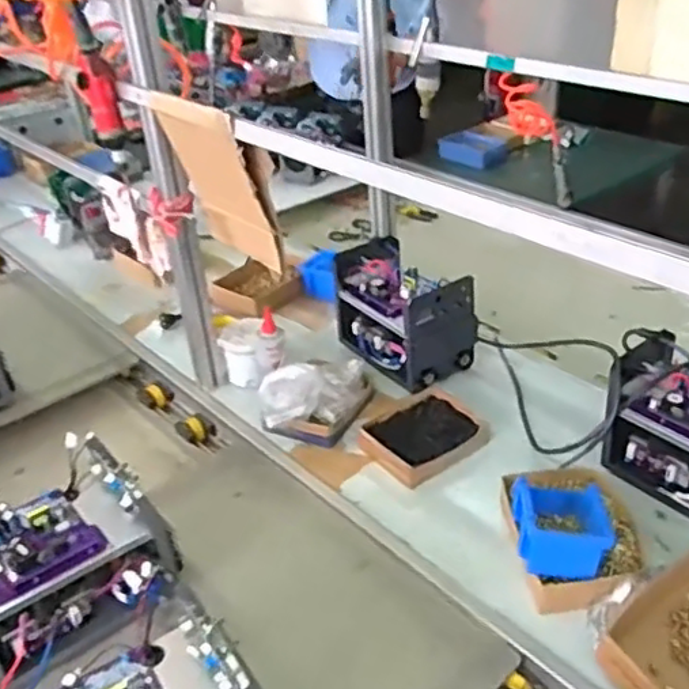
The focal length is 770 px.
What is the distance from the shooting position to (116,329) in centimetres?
168.3

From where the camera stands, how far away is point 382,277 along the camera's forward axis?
149.4 cm

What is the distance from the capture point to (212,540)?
1.166 metres

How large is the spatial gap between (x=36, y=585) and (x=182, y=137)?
0.677 meters

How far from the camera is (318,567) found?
1106 millimetres

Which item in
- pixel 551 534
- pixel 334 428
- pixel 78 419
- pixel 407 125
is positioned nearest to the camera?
pixel 551 534

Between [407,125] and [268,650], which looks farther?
[407,125]

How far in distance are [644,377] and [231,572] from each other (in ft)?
2.196

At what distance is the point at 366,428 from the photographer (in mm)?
1318

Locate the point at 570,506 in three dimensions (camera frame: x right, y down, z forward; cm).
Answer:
(32.2, 23.0, 108.7)

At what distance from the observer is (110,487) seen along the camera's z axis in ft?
3.418

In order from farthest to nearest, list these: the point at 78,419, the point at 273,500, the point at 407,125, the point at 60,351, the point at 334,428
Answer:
1. the point at 407,125
2. the point at 60,351
3. the point at 78,419
4. the point at 334,428
5. the point at 273,500

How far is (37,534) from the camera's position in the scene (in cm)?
98.9

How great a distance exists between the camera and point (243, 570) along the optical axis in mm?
1135

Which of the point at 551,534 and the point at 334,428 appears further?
the point at 334,428

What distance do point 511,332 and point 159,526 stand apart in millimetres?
1042

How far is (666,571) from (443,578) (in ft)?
0.944

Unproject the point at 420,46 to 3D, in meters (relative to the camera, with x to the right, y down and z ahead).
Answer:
(0.143, -0.559, 1.422)

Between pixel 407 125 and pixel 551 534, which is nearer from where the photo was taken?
pixel 551 534

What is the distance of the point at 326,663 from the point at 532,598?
0.922 feet

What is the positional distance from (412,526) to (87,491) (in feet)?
1.560

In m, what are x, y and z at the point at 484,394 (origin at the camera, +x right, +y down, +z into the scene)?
(0.258, 0.092, 1.408)

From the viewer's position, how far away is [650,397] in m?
1.105
